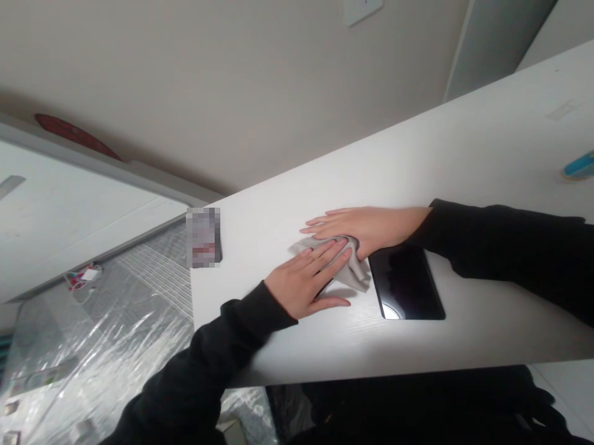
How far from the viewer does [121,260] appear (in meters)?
0.942

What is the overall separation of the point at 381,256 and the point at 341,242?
32.7 centimetres

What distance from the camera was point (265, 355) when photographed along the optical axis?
285 mm

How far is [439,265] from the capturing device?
229 mm

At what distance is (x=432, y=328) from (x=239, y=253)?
34.9 cm

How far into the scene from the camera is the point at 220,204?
0.467m

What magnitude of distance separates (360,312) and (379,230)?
0.148 m

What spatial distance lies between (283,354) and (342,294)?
5.48 inches

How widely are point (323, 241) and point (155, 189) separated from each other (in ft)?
1.957

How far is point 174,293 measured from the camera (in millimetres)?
722

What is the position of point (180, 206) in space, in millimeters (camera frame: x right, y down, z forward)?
(-384, -69, 695)

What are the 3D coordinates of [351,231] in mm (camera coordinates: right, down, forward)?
(73, 15, 256)

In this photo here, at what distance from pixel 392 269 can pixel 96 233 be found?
3.474 feet

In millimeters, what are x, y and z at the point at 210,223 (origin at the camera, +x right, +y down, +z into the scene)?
(-180, 2, 433)

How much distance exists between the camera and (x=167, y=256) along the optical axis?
2.619 ft

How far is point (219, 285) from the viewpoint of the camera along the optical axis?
1.314 feet

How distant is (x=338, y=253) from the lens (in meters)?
0.282

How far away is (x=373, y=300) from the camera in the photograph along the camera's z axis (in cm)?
25.3
